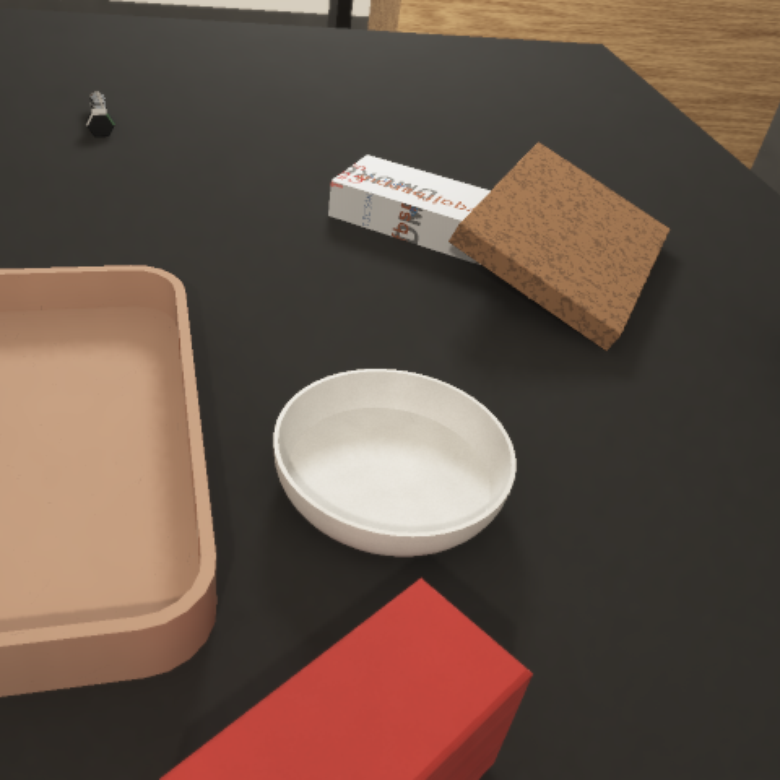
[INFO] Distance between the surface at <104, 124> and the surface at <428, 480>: 34.5 cm
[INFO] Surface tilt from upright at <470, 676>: 90°
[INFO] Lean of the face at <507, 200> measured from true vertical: 71°
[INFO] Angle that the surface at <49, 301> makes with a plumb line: 2°
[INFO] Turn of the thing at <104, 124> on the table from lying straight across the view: 71°
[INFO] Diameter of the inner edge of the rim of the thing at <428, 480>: 8.1 cm
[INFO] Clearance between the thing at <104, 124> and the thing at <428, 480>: 29.3 cm
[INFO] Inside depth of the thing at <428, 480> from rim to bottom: 1.5 cm
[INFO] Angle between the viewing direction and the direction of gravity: 52°
